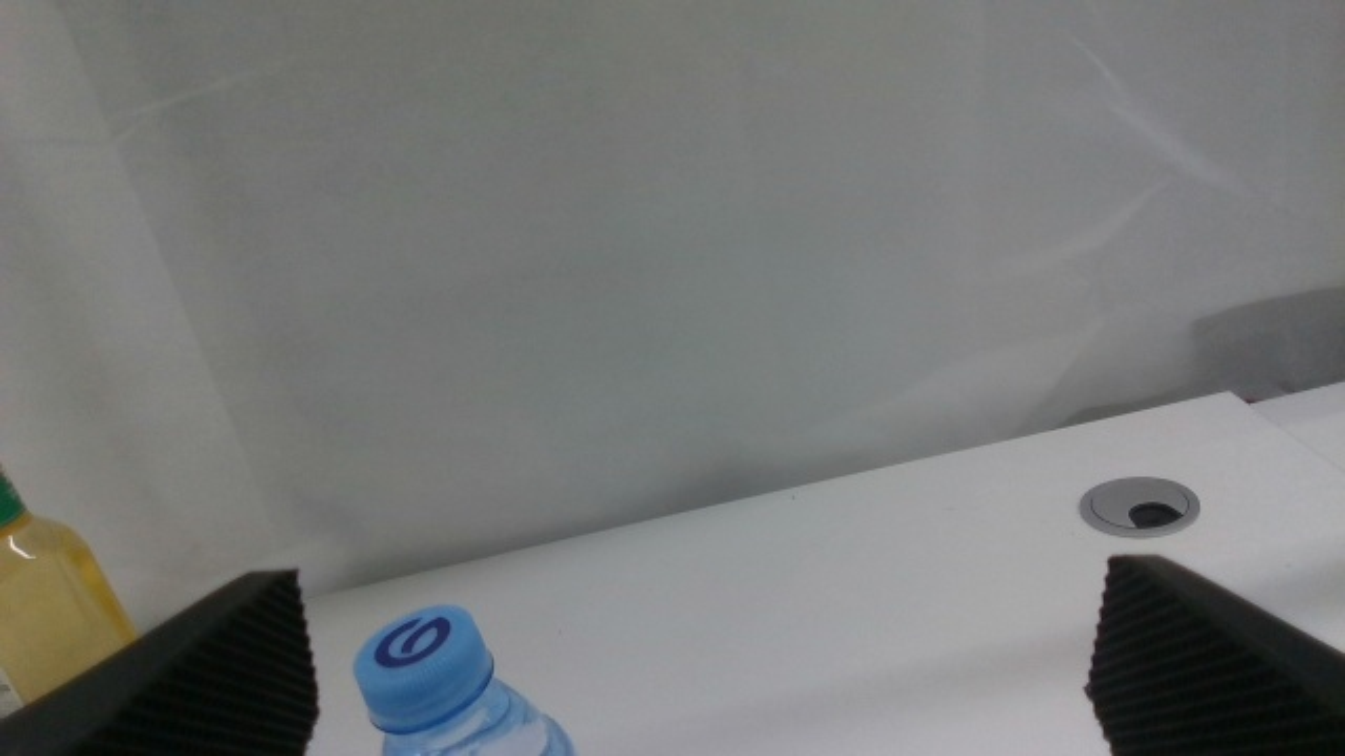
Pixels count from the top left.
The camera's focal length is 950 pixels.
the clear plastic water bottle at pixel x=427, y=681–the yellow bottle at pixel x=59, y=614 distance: 33.5 cm.
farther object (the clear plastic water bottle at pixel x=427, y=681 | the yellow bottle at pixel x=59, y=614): The yellow bottle.
